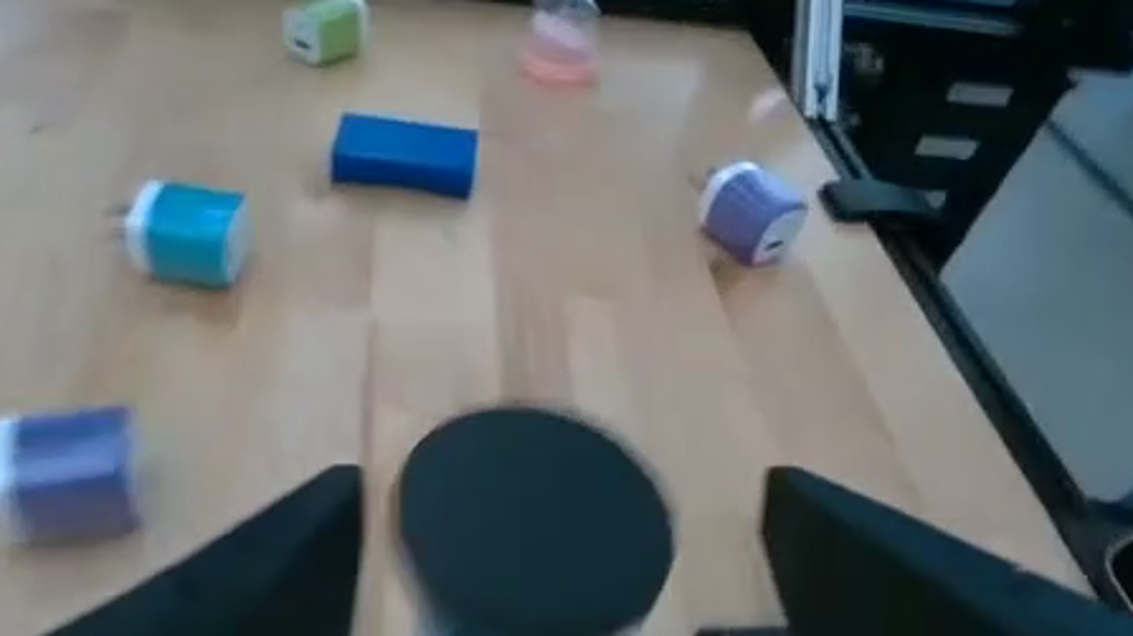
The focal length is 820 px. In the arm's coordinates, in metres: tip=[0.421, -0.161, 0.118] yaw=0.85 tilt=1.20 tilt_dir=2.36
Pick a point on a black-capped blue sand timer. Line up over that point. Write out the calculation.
Black-capped blue sand timer: pixel (525, 568)
Where the gripper would land: (535, 570)
Gap right in the image: about -0.001 m
Gap up in the image: about 0.000 m
Image right, in the arm's axes = (cos(yaw), sin(yaw)) = (cos(0.85), sin(0.85)) = (0.660, 0.751)
Image up, in the arm's axes = (-sin(yaw), cos(yaw)) = (-0.751, 0.660)
Move = gap right * image right + gap up * image up = -0.001 * (0.660, 0.751) + 0.000 * (-0.751, 0.660) = (-0.001, -0.001) m
New position = tip + move = (0.421, -0.161) + (-0.001, -0.001) = (0.420, -0.162) m
Distance to move = sqrt((-0.001)^2 + (-0.001)^2) = 0.001 m
Lined up before the move (within 0.02 m)? 0.001 < 0.02, so yes
